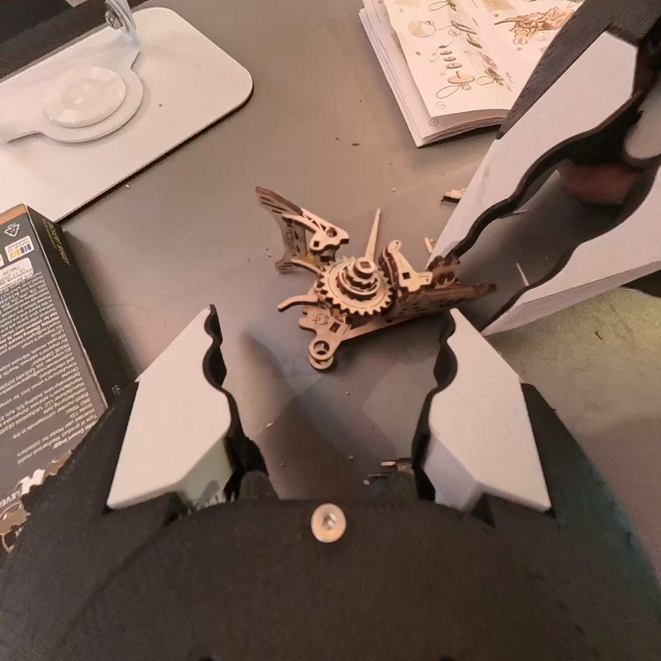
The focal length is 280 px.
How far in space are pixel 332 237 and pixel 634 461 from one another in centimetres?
18.1

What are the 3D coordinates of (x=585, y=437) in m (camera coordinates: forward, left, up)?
(0.139, -0.127, -0.053)

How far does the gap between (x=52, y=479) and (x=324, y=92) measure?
0.293m

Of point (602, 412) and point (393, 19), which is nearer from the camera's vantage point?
point (602, 412)

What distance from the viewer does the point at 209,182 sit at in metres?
0.199

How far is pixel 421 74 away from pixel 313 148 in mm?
88

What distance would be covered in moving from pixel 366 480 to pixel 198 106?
29.0 centimetres

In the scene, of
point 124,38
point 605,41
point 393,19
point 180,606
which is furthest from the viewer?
point 124,38

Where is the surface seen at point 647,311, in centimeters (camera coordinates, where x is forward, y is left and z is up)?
(15.6, -17.8, 1.1)

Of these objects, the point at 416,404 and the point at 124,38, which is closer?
the point at 416,404

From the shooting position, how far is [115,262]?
0.183m

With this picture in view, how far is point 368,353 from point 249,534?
0.117m

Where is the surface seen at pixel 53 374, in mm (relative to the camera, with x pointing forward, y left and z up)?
(134, 133, -21)

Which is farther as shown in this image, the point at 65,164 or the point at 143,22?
the point at 143,22

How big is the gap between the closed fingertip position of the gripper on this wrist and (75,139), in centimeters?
23.5

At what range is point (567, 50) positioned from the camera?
10.3cm

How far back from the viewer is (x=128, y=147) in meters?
0.208

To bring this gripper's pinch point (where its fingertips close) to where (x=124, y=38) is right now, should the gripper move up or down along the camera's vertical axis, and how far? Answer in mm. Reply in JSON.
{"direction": "up", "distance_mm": 236}

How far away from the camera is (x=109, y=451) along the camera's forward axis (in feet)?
0.213

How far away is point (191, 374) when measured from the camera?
8.7 centimetres

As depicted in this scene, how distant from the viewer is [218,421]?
2.83 inches

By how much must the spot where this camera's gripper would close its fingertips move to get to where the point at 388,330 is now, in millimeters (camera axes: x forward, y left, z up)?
(9, -34, -16)

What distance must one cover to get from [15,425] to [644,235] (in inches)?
10.44

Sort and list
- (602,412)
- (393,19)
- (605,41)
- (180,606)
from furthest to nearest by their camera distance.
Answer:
(393,19) → (602,412) → (605,41) → (180,606)

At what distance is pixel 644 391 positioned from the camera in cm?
14.4

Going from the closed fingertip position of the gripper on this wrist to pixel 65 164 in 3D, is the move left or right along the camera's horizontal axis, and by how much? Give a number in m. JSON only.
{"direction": "left", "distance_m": 0.197}

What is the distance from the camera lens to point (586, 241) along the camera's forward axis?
106 millimetres
